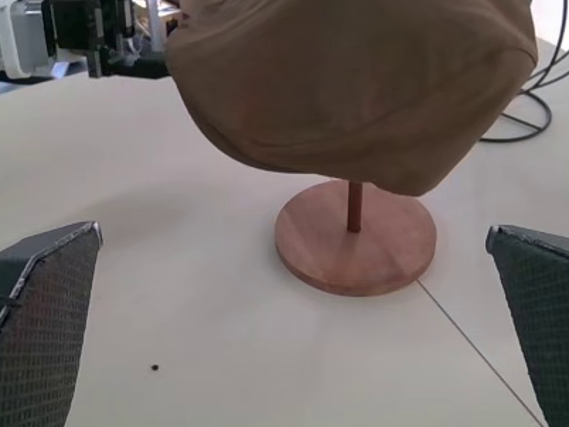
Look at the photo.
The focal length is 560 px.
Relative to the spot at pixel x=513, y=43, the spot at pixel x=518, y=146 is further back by 31.3 centimetres.
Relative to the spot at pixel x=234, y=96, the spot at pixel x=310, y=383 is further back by 6.8 centimetres.
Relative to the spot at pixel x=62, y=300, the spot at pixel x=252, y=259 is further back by 42.8 centimetres.
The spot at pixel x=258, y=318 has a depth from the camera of 45.7 centimetres.
